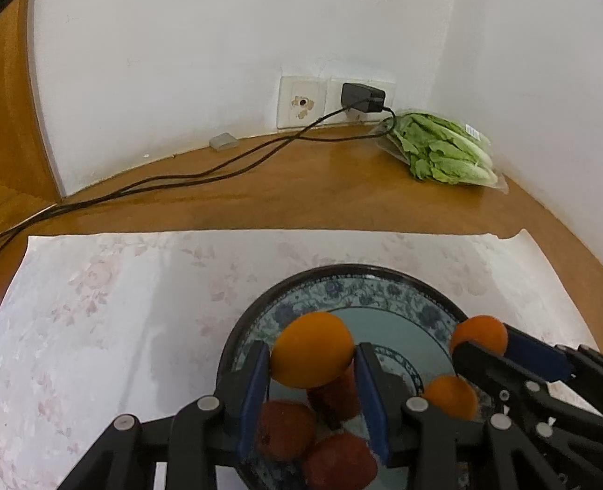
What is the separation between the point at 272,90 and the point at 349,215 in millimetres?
238

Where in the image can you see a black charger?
[362,96]

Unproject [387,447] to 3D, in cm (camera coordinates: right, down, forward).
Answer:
(2.3, 5.3, 5.9)

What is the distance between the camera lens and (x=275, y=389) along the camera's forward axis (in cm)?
13.9

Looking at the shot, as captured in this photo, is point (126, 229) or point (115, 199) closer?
point (126, 229)

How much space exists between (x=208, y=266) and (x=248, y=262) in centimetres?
3.2

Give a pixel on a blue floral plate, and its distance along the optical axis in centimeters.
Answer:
[368, 290], 19.3 centimeters

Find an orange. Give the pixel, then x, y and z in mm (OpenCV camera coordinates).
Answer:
[311, 348], at (4, 40, 106)

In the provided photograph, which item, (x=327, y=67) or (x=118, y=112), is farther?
(x=327, y=67)

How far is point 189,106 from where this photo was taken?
324mm

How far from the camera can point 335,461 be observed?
9.3 centimetres

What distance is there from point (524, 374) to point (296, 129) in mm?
440

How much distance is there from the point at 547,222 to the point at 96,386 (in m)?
0.648

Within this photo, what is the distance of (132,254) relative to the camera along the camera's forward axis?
21.2cm

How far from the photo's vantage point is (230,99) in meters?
0.353

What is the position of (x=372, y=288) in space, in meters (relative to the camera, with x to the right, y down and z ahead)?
(0.049, 0.030, 0.194)

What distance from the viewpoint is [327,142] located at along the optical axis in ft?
1.373

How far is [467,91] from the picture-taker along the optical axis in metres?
0.496

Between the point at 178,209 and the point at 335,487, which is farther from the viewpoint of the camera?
the point at 178,209

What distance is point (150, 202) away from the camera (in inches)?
10.77
